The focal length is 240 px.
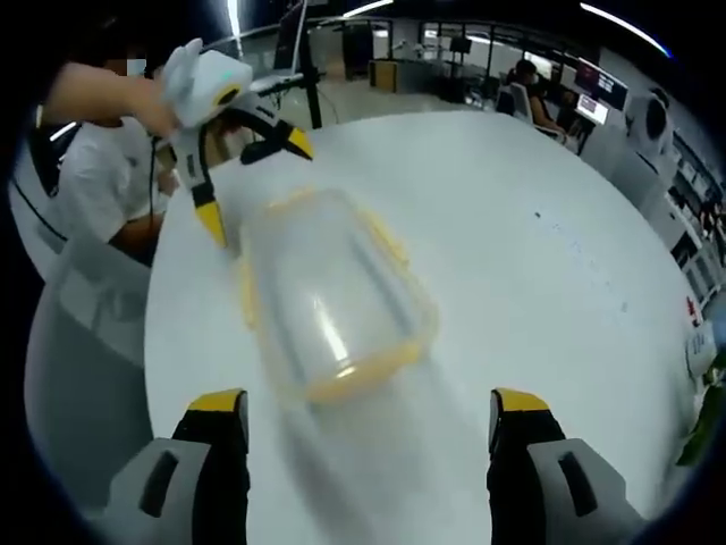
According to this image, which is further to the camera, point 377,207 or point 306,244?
point 377,207

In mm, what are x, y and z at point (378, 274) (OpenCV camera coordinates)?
(12, -6, 248)

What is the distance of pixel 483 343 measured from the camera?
0.200 meters

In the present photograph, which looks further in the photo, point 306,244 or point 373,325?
point 306,244

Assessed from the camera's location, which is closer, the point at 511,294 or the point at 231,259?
the point at 511,294

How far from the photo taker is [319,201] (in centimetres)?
32.4

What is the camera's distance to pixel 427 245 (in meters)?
0.270

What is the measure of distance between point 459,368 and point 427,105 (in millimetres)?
4193

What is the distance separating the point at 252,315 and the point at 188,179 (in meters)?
0.152

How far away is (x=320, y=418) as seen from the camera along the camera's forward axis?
169 millimetres

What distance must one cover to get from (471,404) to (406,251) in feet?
0.567

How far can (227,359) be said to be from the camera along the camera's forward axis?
0.197 meters

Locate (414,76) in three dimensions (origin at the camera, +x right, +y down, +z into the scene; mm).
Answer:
(892, -3822, 3238)

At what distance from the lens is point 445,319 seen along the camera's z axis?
216mm

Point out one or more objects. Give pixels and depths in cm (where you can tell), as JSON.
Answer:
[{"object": "counter", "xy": [533, 227], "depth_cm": 28.9}, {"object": "container", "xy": [329, 295], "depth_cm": 23.5}, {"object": "white shirt", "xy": [96, 182]}]

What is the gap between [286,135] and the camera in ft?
0.749

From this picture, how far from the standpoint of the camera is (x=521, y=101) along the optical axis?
1381 millimetres

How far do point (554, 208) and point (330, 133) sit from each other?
50.9 cm
